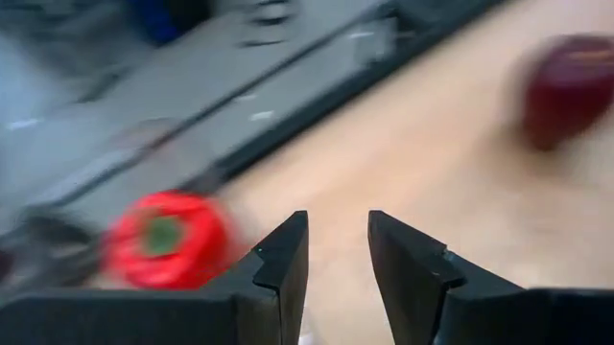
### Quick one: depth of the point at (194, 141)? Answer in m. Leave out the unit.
0.395

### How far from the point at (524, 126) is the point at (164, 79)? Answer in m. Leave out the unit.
1.762

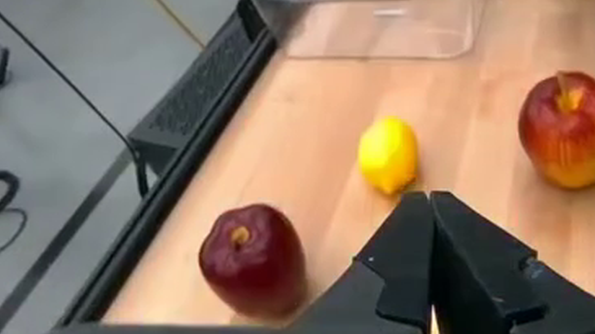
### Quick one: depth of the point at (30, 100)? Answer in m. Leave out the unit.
2.553

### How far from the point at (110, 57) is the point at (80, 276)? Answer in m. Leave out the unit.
1.245

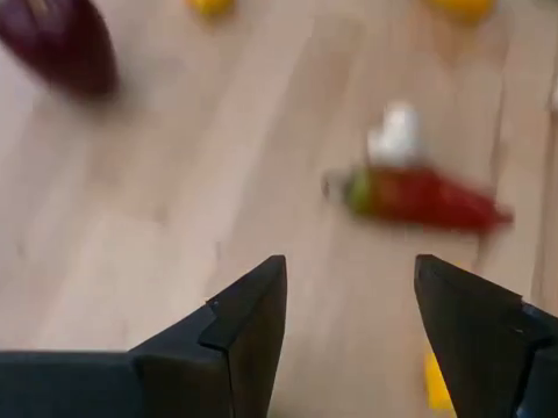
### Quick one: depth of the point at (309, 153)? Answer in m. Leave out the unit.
0.311

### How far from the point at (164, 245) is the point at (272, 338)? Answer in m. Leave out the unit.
0.209

